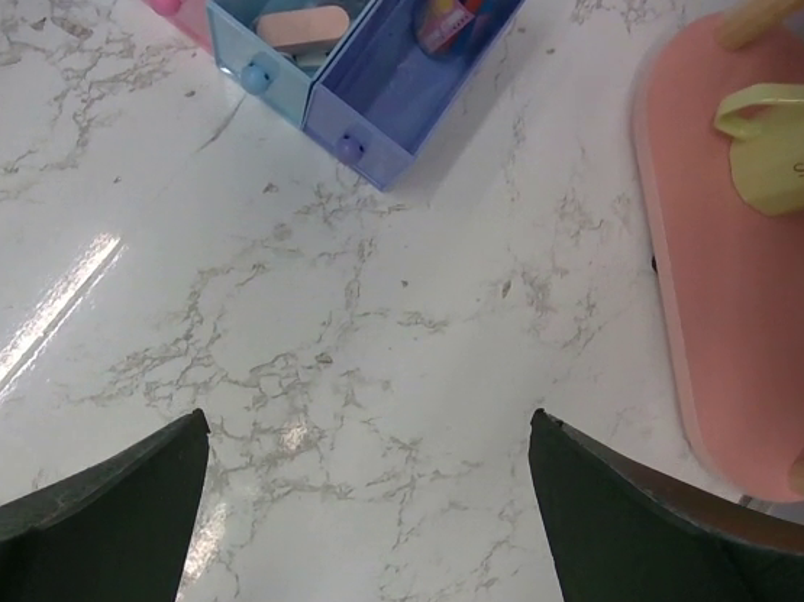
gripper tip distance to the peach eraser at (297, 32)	31.9cm
